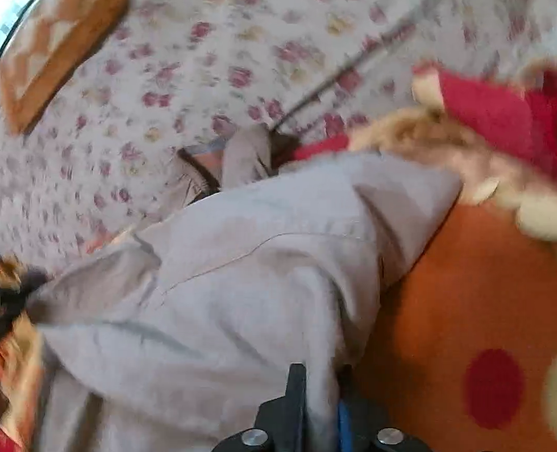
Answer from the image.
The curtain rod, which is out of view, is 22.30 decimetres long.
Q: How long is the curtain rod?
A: The curtain rod is 22.30 decimetres long.
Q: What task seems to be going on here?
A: Handling or sorting laundry
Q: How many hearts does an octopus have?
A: An octopus has three hearts.
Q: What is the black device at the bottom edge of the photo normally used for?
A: Gripping and holding things
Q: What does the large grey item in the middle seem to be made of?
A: Woven fabric
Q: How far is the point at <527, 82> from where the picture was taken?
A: approx. 19.9 cm
